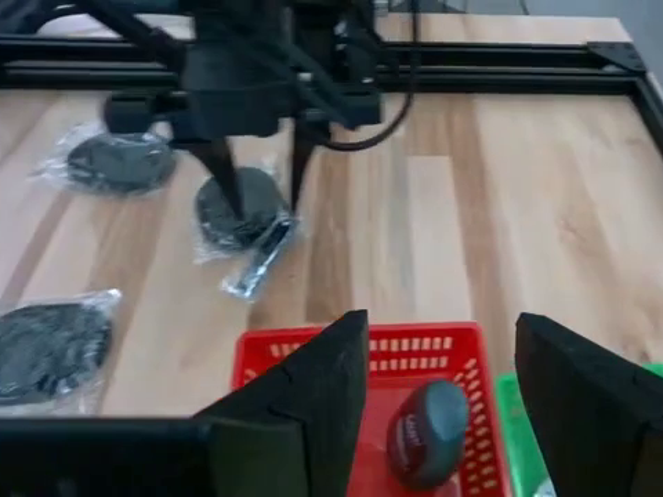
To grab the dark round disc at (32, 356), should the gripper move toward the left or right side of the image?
Left.
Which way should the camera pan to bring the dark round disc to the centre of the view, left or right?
Left.
